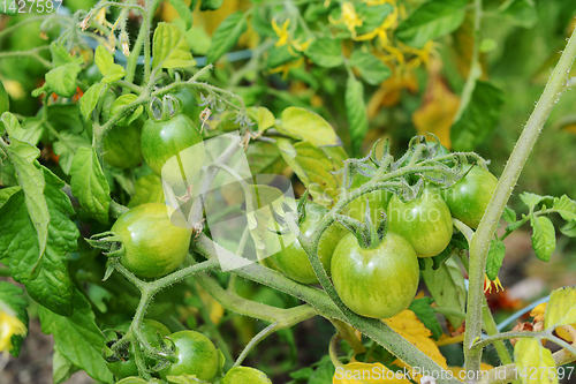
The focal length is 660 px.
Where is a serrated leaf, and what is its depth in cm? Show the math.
Position in the image: (78, 338)
Opposite edges: (42, 307), (107, 382)
Apparent size = √((107 − 42)² + (382 − 307)²) = 99 px
True size ≈ 6.3 cm
Distance = focal length × true size / apparent size = 660 × 6.3 / 99 = 42.0 cm
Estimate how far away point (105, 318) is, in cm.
48.0
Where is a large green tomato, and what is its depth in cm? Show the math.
Position in the image: (376, 276)
Opposite edges: (332, 269), (417, 283)
Apparent size = √((417 − 332)² + (283 − 269)²) = 86 px
True size ≈ 4.4 cm
Distance = focal length × true size / apparent size = 660 × 4.4 / 86 = 33.8 cm
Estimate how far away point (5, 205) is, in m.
0.381
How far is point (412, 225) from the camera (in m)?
0.349
